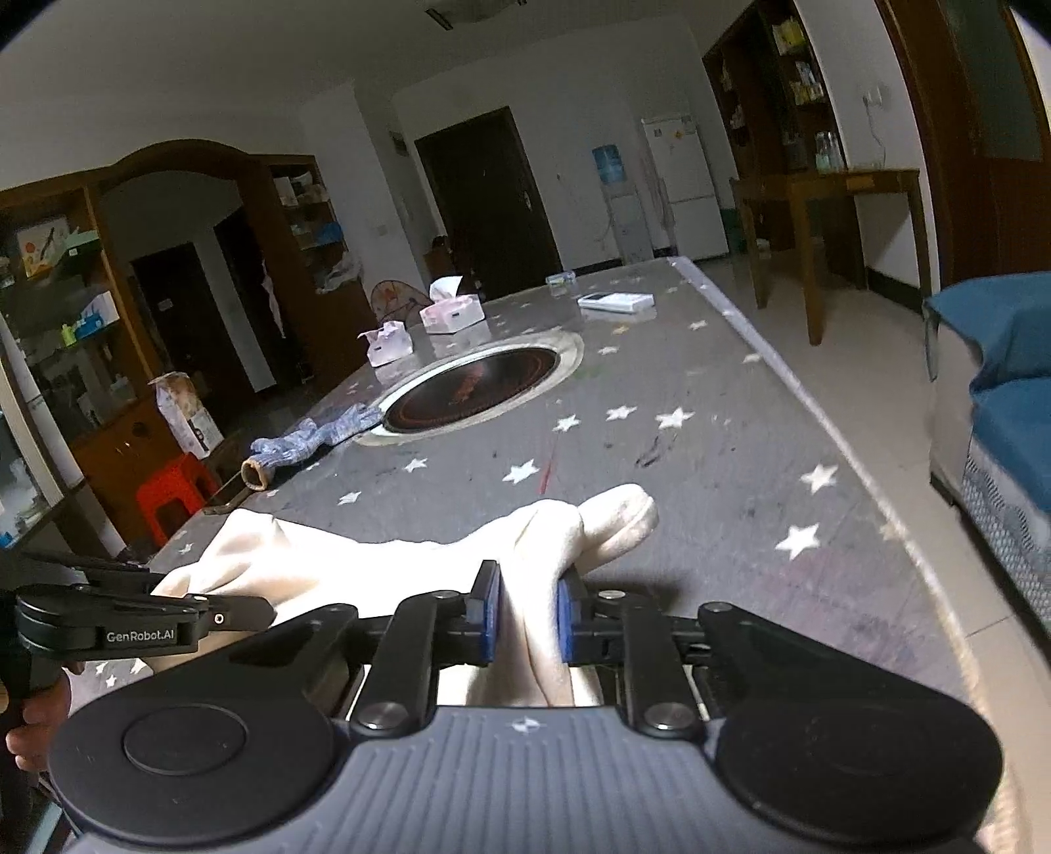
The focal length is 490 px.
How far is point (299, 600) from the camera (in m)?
0.224
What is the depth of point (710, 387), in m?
0.390
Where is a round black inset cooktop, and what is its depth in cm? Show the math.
Location: (476, 387)
Endpoints: (384, 422), (556, 354)
Span in the image = √((556 − 384)² + (422 − 354)²) = 185 px
Physical span ≈ 23.5 cm
Depth = focal length × physical span ÷ span in the image = 490 × 23.5 ÷ 185 = 62.2 cm
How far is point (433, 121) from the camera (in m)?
4.034
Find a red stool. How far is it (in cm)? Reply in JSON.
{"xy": [184, 481], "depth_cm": 167.6}
